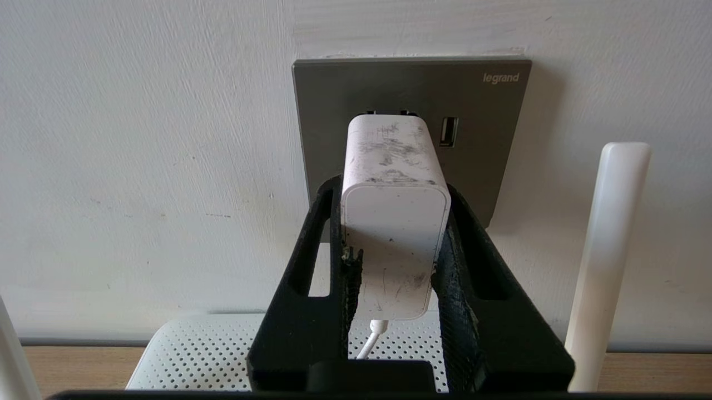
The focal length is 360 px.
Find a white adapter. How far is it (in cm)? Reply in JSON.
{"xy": [394, 190], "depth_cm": 9.4}
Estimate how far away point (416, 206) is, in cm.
9.7
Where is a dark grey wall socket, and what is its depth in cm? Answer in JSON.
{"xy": [463, 92], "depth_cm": 13.7}
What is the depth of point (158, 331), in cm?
22.1
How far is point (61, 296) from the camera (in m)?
0.227
